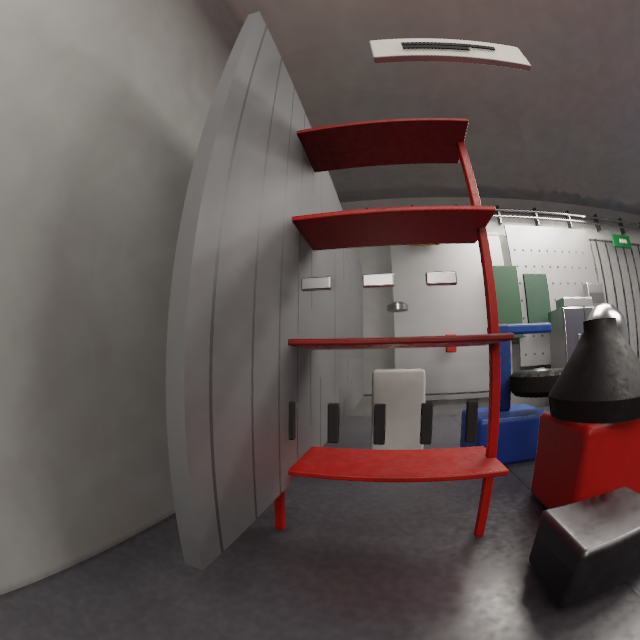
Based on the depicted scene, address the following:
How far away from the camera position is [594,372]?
1.054m

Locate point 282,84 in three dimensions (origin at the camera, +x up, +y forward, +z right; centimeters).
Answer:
(126.2, 121.1, -20.1)

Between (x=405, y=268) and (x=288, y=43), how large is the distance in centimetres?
402.2

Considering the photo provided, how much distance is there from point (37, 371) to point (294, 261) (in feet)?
4.131

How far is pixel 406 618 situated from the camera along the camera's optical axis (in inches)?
24.95

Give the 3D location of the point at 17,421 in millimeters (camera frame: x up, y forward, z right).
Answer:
(-369, 611, -1101)

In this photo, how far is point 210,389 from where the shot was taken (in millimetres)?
704

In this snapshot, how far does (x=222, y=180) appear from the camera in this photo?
0.760m

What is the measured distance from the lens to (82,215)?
0.938 m

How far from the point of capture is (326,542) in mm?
1233

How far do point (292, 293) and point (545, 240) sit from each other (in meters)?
5.595

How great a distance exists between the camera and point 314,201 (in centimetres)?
183.1

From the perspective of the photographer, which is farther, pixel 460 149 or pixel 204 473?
pixel 460 149

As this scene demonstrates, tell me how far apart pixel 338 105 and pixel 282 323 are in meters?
3.736

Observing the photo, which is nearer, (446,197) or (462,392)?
(462,392)

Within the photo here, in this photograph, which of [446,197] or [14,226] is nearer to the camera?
[14,226]

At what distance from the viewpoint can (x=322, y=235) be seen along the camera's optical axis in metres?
1.541

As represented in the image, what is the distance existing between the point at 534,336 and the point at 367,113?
4.579 metres

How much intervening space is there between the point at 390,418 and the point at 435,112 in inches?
162.71

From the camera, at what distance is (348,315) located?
10.366 feet

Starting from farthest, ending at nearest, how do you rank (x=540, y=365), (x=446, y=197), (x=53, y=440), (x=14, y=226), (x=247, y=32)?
(x=446, y=197)
(x=540, y=365)
(x=247, y=32)
(x=53, y=440)
(x=14, y=226)

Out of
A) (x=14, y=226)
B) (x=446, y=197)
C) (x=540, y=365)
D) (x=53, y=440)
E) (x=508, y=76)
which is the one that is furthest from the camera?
(x=446, y=197)

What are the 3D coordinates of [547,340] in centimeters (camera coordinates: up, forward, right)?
(-36.8, 416.8, 408.9)
